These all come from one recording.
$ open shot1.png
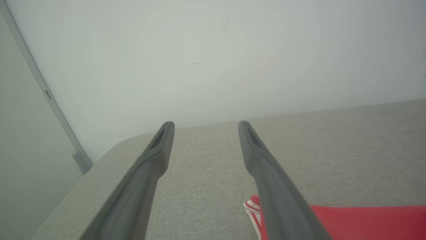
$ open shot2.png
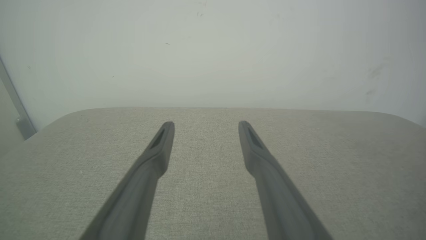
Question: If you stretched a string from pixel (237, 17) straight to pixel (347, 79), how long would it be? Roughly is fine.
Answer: Approximately 51 cm.

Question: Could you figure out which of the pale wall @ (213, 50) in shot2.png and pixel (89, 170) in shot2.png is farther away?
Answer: Looks like the pale wall @ (213, 50) in shot2.png.

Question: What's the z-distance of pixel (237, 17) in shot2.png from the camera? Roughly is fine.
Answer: About 52 cm from the camera.

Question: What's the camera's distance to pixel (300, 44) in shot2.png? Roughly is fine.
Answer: It's roughly 57 cm from the lens.

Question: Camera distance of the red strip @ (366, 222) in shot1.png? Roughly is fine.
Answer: Close to 18 cm.

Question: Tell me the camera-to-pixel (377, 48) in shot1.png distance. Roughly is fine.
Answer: Estimated at 52 cm.

